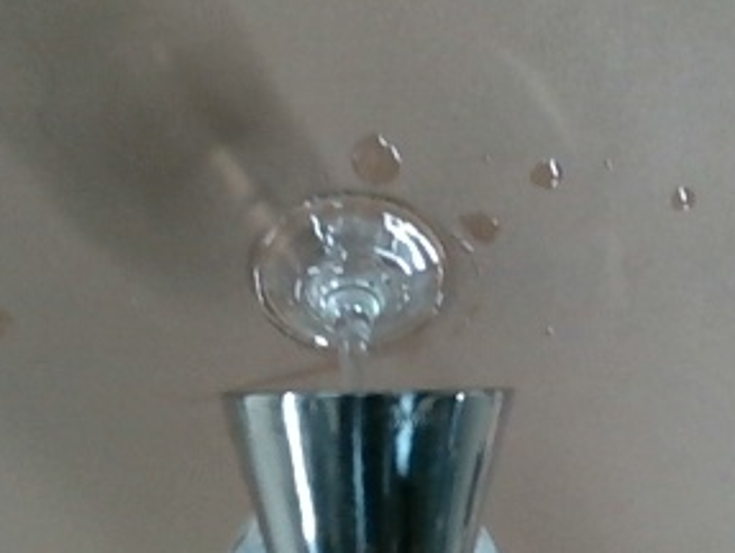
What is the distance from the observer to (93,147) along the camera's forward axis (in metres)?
0.323

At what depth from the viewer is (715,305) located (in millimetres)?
374

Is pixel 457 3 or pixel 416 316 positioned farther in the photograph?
pixel 416 316

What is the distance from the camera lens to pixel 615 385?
15.72 inches

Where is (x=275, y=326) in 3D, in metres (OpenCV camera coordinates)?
(-0.034, 0.019, 0.373)

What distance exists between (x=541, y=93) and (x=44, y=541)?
0.298 m

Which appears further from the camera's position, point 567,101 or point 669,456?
point 669,456

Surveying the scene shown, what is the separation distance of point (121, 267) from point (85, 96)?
66 millimetres

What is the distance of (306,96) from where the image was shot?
31.4 cm

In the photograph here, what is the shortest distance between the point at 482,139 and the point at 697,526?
247 mm

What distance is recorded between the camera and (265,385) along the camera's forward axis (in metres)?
0.392

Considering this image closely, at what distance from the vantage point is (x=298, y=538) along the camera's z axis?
0.425 feet

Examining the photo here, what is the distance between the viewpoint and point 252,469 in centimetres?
13.2

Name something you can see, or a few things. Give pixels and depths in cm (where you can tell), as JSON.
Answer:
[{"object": "metal jigger", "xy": [370, 526], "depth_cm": 12.8}, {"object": "glass", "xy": [349, 270]}]

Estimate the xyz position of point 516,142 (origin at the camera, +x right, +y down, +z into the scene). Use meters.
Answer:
(0.049, -0.043, 0.326)

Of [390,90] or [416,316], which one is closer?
[390,90]

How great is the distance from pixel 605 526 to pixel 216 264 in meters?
0.232

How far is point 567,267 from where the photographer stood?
1.179 feet
